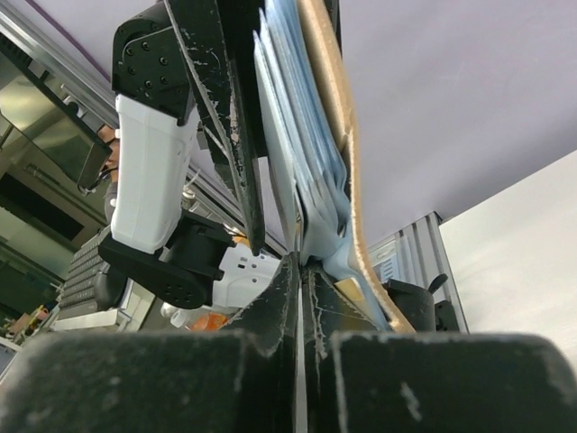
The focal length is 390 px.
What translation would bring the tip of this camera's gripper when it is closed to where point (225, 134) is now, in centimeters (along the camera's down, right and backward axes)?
(-4.9, -3.0, -0.5)

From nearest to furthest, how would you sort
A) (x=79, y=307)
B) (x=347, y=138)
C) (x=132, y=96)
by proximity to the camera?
(x=347, y=138), (x=132, y=96), (x=79, y=307)

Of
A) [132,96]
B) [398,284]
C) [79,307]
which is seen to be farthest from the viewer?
[79,307]

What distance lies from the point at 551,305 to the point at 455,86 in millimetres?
341

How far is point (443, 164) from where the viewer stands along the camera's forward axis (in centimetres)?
67.0

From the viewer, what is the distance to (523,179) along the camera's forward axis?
61.7 centimetres

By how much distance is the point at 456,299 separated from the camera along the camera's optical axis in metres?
0.56

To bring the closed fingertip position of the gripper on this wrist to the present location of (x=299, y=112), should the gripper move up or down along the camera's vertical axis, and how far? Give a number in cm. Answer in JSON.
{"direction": "up", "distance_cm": 5.0}

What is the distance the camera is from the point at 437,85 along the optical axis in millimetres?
590

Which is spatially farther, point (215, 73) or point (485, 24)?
point (485, 24)

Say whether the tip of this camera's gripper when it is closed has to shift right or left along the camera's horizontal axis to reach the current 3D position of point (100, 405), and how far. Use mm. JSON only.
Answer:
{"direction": "left", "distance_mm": 20}

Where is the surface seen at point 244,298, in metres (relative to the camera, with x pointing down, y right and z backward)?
(0.091, -0.048, -0.435)

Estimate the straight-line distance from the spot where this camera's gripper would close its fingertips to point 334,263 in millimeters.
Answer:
23

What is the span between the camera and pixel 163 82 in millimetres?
279

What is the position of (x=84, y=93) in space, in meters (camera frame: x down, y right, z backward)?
(-0.201, -0.333, -0.648)

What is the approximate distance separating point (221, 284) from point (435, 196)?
0.46 m

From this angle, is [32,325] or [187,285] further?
[32,325]

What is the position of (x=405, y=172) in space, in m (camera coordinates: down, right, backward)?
(-0.078, 0.210, -0.691)

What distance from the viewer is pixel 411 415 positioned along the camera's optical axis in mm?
29

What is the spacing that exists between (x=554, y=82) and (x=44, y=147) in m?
0.86

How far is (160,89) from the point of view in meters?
0.28

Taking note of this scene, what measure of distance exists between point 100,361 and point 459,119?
2.215ft

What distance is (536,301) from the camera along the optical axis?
471 mm

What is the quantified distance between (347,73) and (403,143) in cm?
15.4

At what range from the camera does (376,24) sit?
1.809 ft

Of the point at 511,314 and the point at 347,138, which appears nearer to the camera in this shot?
the point at 347,138

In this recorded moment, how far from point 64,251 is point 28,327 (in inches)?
37.08
